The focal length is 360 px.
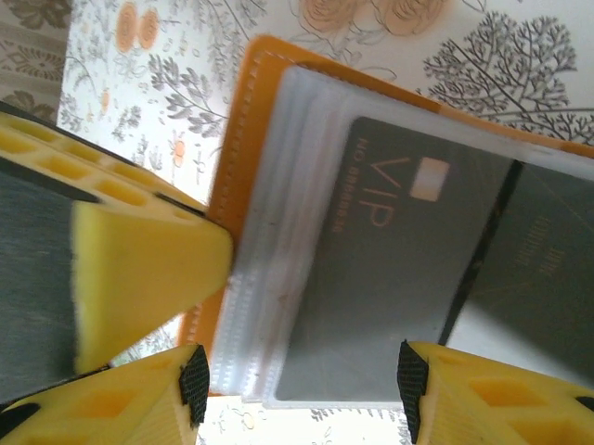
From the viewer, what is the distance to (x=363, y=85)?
0.086 m

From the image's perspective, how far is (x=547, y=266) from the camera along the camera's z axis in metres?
0.100

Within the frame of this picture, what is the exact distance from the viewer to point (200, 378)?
88mm

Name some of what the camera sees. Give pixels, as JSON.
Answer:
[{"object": "clear sleeves", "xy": [264, 278]}]

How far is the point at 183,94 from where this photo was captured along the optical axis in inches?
9.43

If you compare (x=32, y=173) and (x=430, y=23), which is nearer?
(x=32, y=173)

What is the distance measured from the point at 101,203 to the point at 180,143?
0.190 m

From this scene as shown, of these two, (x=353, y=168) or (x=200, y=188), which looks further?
(x=200, y=188)

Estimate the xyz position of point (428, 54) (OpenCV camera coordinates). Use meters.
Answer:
(0.047, -0.061, 0.131)

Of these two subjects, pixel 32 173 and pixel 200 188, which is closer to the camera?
pixel 32 173

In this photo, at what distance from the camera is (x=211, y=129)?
219 mm

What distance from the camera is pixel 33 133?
0.087 meters

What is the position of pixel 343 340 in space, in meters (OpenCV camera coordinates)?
(0.013, 0.035, 0.107)

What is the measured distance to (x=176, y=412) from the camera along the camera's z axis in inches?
2.85

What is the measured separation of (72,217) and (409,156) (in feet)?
0.241

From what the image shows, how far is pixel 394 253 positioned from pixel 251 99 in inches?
2.16

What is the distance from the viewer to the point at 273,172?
87 mm

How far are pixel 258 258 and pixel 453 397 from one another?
0.053 m
